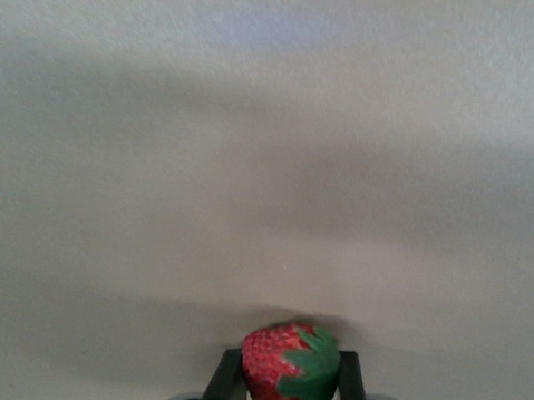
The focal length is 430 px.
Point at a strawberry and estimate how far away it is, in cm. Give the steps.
Position in the image: (287, 370)
Endpoints: (245, 380), (339, 364)
Size in the image = √((339 - 245)² + (380 - 364)²) = 95 px
True size ≈ 3.2 cm
Distance = focal length · true size / size in the image = 430 · 3.2 / 95 = 14.5 cm
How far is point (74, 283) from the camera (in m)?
0.156
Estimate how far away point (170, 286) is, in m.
0.157
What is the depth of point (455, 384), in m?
0.173
